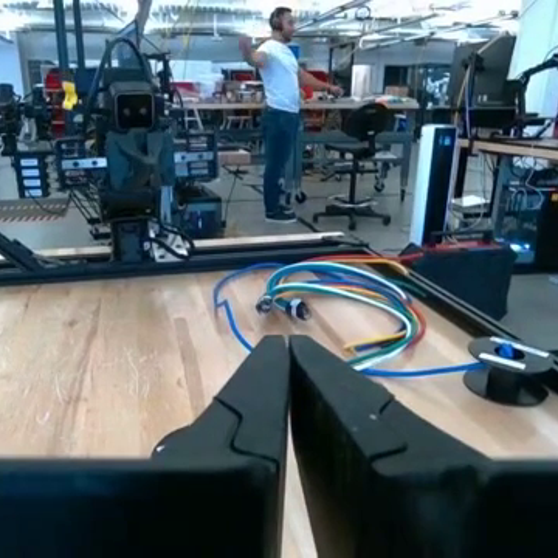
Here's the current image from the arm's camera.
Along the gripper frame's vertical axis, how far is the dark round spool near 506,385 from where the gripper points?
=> Shift 7 in down.
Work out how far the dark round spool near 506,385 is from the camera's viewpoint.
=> Roughly 17 in from the viewpoint.
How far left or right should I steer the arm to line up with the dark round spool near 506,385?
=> Best guess: 9 in right.
